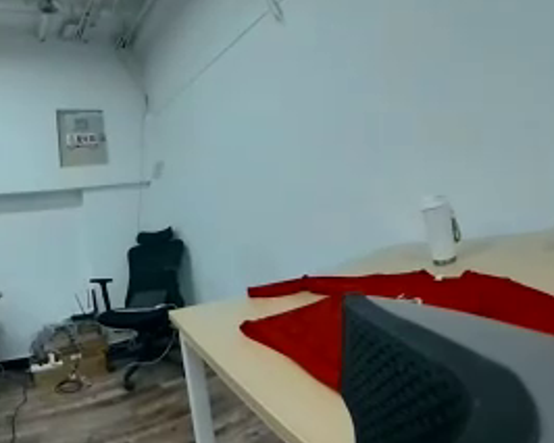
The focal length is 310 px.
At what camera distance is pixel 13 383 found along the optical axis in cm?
165.1

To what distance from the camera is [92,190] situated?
233.7 cm

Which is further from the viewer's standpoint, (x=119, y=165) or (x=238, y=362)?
(x=119, y=165)

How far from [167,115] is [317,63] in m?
1.492

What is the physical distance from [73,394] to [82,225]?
1.312m

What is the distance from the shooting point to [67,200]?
7.224 ft

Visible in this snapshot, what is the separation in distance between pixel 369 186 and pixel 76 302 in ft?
7.485

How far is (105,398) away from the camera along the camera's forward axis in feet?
5.537

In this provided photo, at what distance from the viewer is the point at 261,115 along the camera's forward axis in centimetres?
182.5

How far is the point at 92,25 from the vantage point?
2167 mm

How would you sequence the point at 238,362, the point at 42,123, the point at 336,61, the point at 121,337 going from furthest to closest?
the point at 121,337 → the point at 42,123 → the point at 336,61 → the point at 238,362

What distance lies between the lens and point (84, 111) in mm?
2266

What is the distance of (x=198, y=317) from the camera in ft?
2.886

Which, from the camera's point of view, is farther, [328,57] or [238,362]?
[328,57]

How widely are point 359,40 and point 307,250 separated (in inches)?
42.42

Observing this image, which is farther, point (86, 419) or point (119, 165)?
point (119, 165)

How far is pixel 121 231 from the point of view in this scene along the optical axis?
251.7 centimetres

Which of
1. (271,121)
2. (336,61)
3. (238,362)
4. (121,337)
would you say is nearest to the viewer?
(238,362)

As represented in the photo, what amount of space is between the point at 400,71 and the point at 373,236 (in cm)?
71.5

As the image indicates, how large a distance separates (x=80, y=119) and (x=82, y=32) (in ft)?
2.878

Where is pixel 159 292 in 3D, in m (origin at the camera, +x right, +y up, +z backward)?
(-0.833, -0.554, -2.266)

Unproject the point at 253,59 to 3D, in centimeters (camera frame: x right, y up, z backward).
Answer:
(-9.6, 96.3, -176.1)

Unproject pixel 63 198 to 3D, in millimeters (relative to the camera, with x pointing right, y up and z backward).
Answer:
(-1705, 122, -2174)
